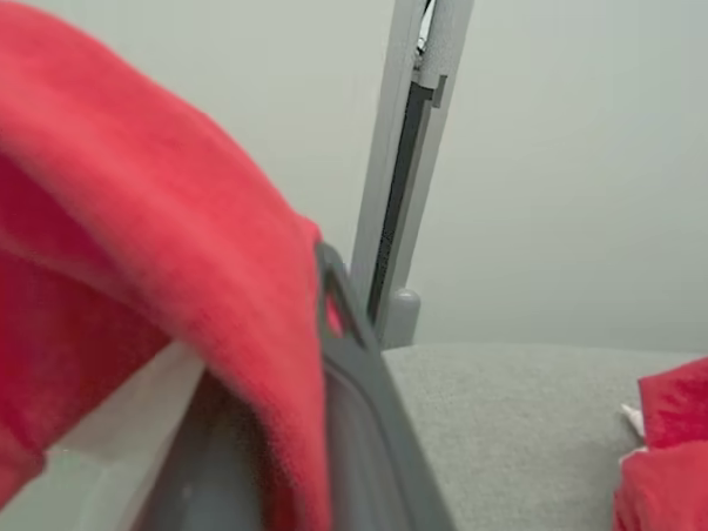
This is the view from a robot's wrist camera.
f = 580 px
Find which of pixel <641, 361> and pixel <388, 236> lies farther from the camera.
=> pixel <388, 236>
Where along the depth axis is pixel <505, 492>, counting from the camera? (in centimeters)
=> 30.2
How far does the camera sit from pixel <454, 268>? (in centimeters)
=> 72.5
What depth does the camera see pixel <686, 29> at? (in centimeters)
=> 61.5
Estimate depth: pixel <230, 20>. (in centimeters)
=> 51.6
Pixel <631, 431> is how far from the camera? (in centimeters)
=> 35.0
